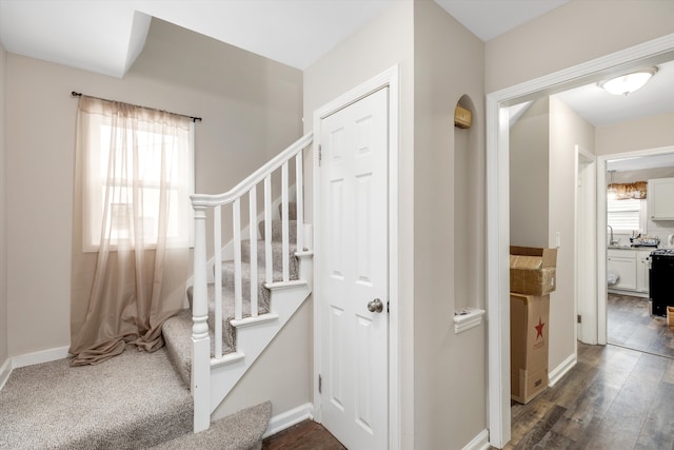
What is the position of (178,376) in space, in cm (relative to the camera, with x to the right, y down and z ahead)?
(-103, 99, 196)

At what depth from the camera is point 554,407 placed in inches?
89.9

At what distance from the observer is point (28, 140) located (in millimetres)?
2229

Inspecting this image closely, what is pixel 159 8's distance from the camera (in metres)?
1.65

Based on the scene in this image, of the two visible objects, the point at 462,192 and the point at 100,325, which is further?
the point at 100,325

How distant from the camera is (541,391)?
250 centimetres

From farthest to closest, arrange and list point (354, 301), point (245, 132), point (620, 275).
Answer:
point (620, 275), point (245, 132), point (354, 301)

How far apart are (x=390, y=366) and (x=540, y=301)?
5.33 ft

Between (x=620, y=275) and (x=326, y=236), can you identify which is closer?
(x=326, y=236)

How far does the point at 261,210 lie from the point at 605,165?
3954 millimetres

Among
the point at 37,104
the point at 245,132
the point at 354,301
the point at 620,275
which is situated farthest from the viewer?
the point at 620,275

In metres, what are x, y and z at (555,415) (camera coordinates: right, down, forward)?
(1.58, 1.38, 2.18)

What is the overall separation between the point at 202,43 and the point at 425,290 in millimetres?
3130

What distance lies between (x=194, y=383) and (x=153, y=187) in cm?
170

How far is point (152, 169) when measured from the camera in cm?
258

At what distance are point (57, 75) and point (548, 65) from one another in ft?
11.0

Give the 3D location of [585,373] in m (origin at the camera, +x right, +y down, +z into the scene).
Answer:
(2.31, 1.38, 2.80)

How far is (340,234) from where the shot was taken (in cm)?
190

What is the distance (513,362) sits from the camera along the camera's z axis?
7.79 feet

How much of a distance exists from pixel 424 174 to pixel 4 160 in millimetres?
2865

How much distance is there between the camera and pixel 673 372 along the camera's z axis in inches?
109

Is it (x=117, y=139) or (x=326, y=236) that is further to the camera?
(x=117, y=139)

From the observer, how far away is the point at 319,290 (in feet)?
6.84
